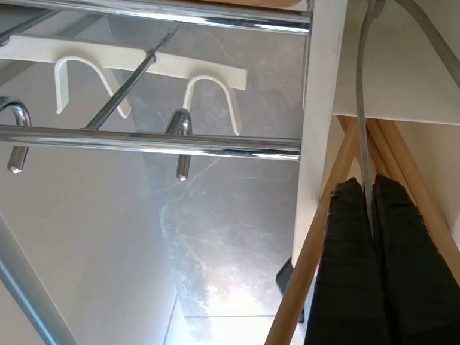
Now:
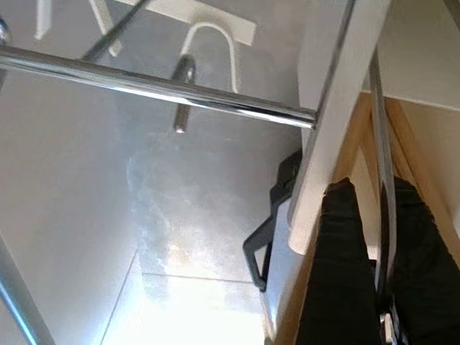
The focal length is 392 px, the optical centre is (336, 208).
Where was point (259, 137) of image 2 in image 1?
[279, 171]
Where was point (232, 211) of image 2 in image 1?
[264, 247]
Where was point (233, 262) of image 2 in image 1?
[271, 297]
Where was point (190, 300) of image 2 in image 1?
[234, 339]
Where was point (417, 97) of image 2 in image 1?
[392, 117]
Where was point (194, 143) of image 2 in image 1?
[220, 185]
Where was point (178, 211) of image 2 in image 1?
[212, 252]
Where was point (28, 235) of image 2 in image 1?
[73, 292]
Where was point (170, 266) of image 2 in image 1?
[211, 307]
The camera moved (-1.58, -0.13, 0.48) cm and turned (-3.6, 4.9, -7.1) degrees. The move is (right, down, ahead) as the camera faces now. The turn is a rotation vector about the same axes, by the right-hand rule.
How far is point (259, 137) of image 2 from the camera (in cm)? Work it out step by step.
In image 1: (279, 171)
Lens distortion: small
Without the rotation = (279, 171) rotated by (3.6, -4.9, 7.1) degrees = (250, 136)
Shift in x = 250 − 259 = -9 px, too small to triangulate
Estimated depth ≈ 80.5 cm
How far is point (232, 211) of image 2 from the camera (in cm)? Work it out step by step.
In image 1: (264, 247)
Lens distortion: small
Without the rotation = (264, 247) rotated by (3.6, -4.9, 7.1) degrees = (226, 211)
Shift in x = 226 − 232 = -6 px, too small to triangulate
Estimated depth ≈ 95.6 cm
